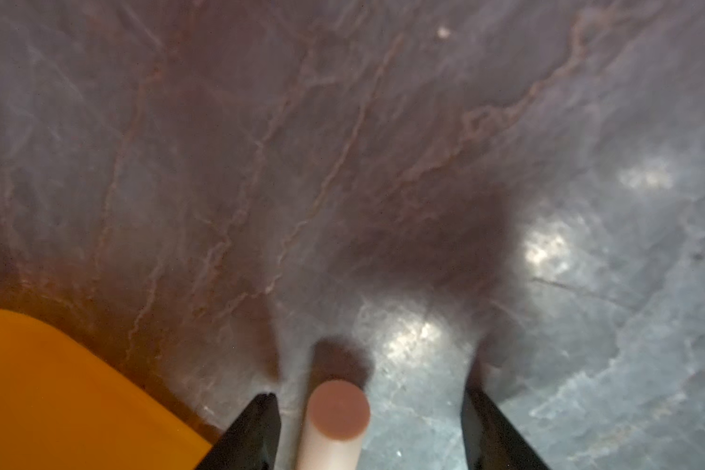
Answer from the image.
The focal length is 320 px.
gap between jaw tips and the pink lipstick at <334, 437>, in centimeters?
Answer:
1.4cm
